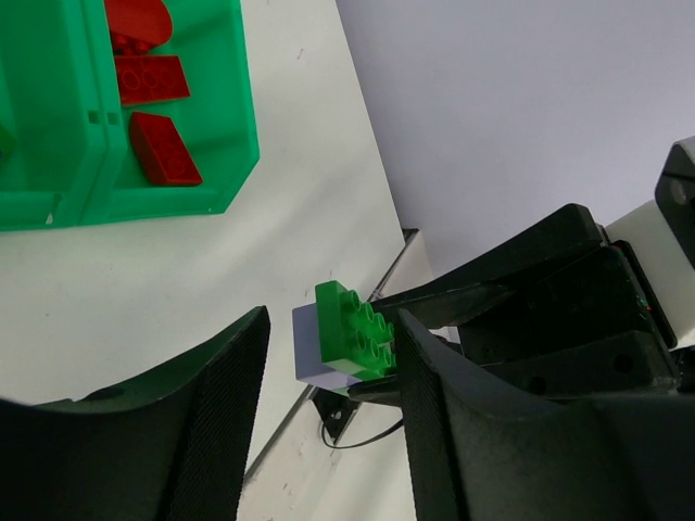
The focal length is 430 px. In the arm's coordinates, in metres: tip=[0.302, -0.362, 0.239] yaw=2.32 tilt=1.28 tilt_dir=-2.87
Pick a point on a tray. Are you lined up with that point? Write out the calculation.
Tray: pixel (244, 109)
Spot straight below the gripper: (44, 313)
Gap right in the image: about 0.086 m
Gap up in the image: about 0.156 m
Image right, in the arm's axes = (cos(yaw), sin(yaw)) = (cos(2.32), sin(2.32)) = (-0.681, 0.732)
Image up, in the arm's axes = (-sin(yaw), cos(yaw)) = (-0.732, -0.681)
Move = gap right * image right + gap up * image up = 0.086 * (-0.681, 0.732) + 0.156 * (-0.732, -0.681) = (-0.173, -0.043) m
Target = tip + move = (0.302, -0.362) + (-0.173, -0.043) = (0.129, -0.405) m
Length of the move = sqrt((-0.173)^2 + (-0.043)^2) = 0.178 m
Lined up (within 0.02 m)? 0.178 >= 0.02, so no
